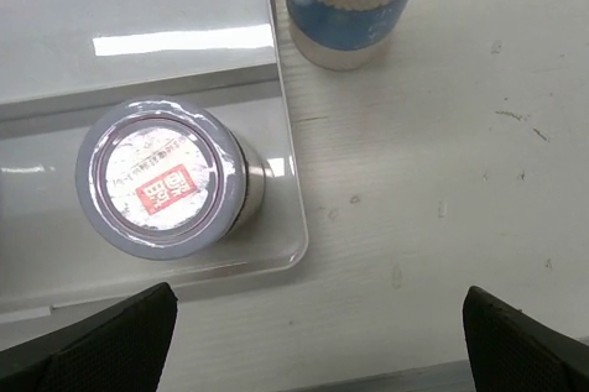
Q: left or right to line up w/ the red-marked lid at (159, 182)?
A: left
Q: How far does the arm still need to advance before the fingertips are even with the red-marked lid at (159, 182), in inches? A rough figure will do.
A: 2 inches
